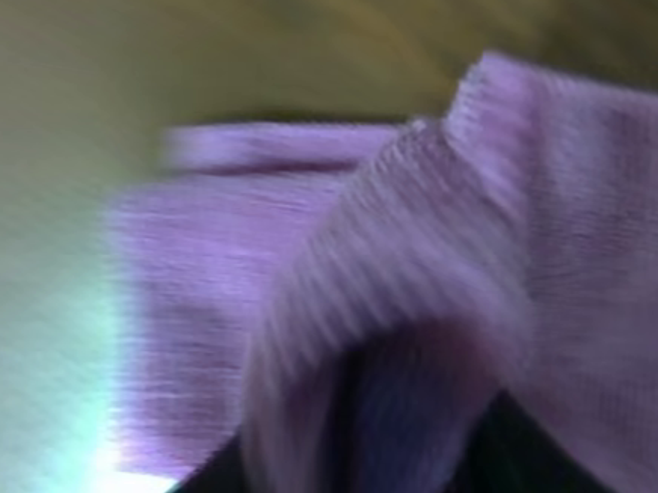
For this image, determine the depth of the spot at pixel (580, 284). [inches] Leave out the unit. 5
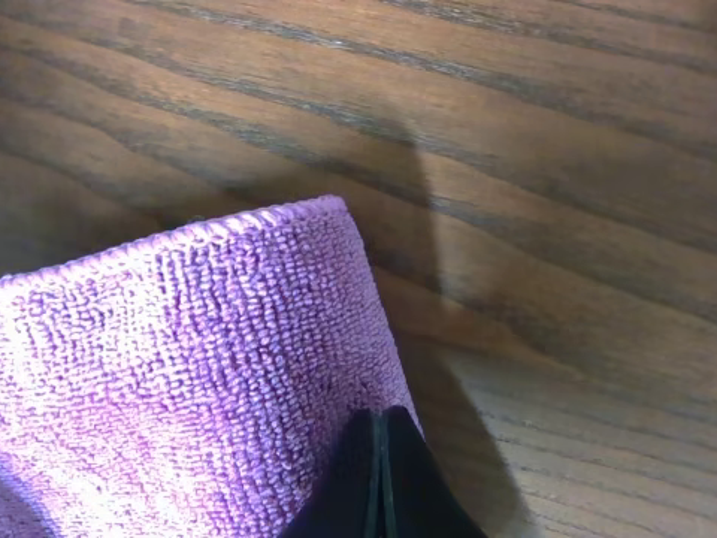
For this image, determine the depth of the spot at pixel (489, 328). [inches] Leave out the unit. 4
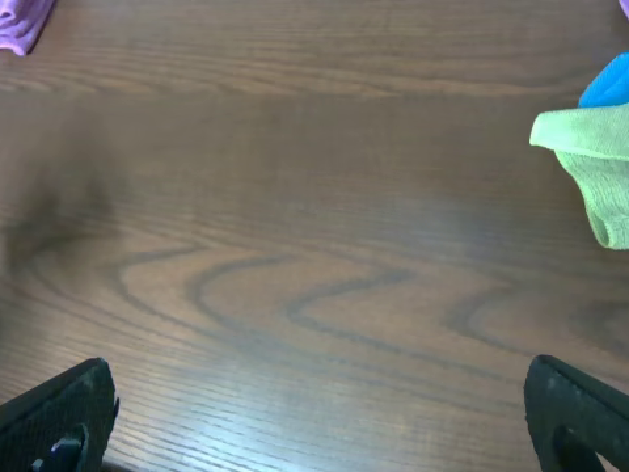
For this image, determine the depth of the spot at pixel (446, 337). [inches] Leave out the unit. 13
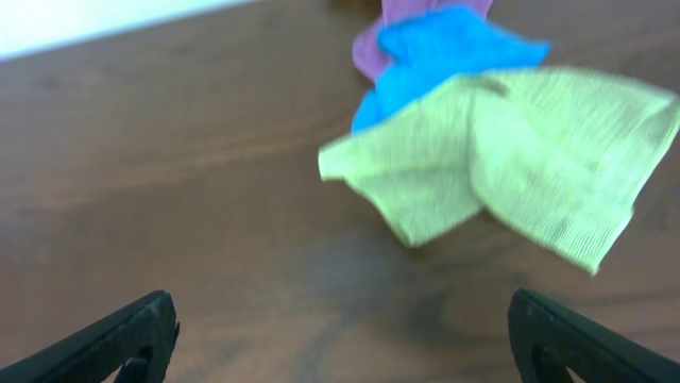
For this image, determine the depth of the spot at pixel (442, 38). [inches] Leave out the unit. 14
